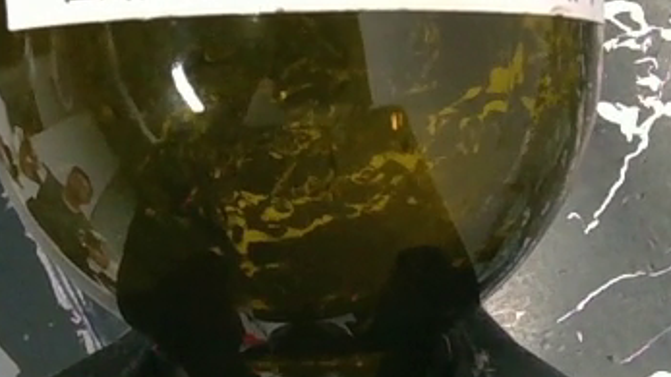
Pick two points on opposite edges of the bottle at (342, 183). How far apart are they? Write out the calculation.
Real span ≈ 6.2 cm
Endpoints: (6, 183), (563, 183)
Apparent span = 563 - 6 = 557 px
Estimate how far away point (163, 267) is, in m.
0.089
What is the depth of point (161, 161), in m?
0.082
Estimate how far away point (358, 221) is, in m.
0.085
